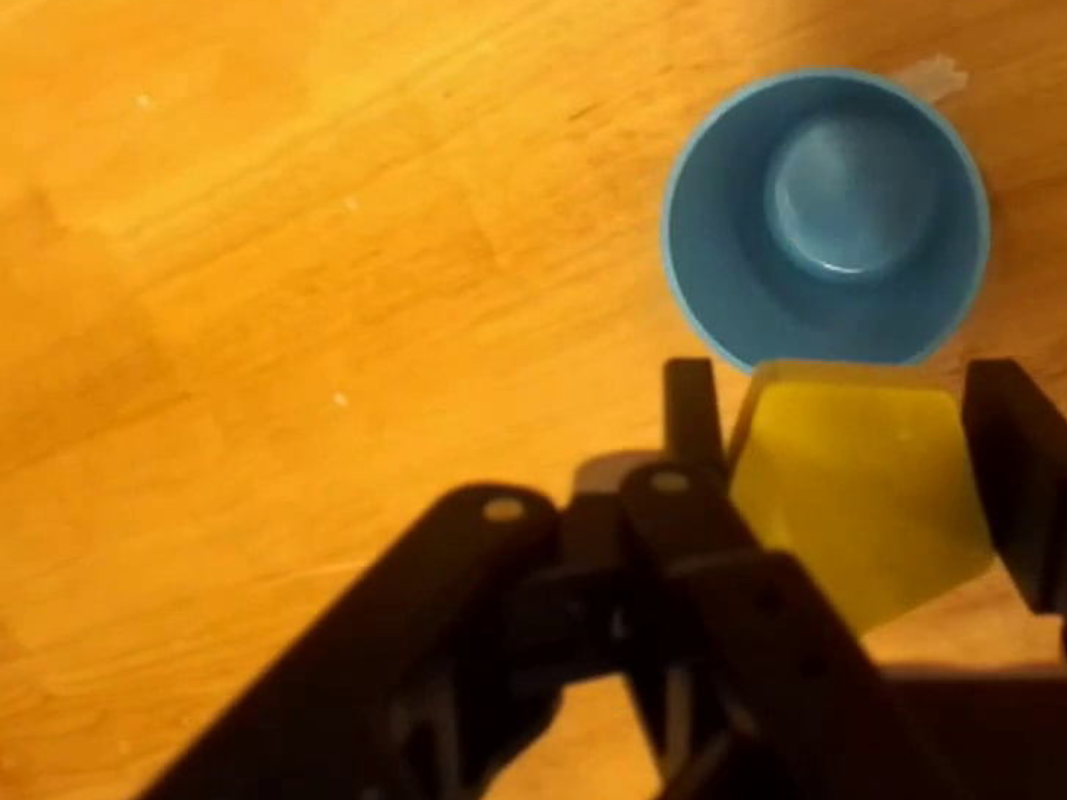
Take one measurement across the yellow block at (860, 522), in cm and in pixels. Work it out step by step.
Actual span ≈ 3.8 cm
Edge pixels: (824, 365), (885, 625)
Span in the image = √((885 − 824)² + (625 − 365)²) = 267 px
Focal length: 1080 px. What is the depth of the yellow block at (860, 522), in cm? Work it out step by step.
Depth = focal length × actual span / span in the image = 1080 × 3.8 / 267 = 15.4 cm
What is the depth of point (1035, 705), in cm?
9.2
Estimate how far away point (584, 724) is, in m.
0.445
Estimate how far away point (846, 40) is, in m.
0.346
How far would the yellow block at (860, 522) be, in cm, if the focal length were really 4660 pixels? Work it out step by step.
Depth = focal length × actual span / span in the image = 4660 × 3.8 / 267 = 66.3 cm
